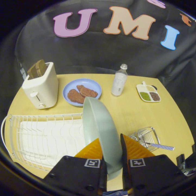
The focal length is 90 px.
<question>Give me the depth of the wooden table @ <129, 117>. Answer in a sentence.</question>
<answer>The distance between the lens and the wooden table @ <129, 117> is 15.7 in.</answer>
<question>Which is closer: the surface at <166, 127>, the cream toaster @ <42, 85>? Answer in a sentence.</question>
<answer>Between the surface at <166, 127> and the cream toaster @ <42, 85>, the one more in the foreground is the cream toaster @ <42, 85>.</answer>
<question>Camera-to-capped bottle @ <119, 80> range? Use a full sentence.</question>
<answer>The camera's distance to the capped bottle @ <119, 80> comes out to 15.9 in.</answer>
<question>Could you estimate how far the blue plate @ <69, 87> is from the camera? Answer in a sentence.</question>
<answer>From the look of it, the blue plate @ <69, 87> is 19.3 in from the camera.</answer>
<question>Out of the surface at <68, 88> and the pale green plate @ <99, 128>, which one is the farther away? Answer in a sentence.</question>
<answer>Out of the surface at <68, 88> and the pale green plate @ <99, 128>, the one further from the camera is the surface at <68, 88>.</answer>
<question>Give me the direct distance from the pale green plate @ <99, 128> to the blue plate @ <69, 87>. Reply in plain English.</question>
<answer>Straight-line distance, the pale green plate @ <99, 128> to the blue plate @ <69, 87>: 17.5 in.</answer>
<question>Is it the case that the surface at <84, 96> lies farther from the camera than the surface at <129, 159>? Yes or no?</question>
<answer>yes</answer>
